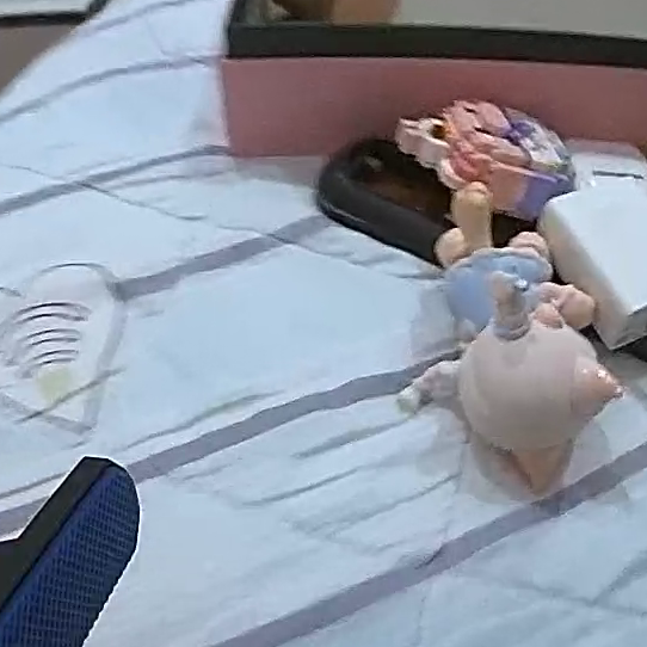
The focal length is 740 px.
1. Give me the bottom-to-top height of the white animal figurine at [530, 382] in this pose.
Approx. 1.4 inches.
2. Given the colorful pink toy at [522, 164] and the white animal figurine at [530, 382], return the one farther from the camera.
The colorful pink toy.
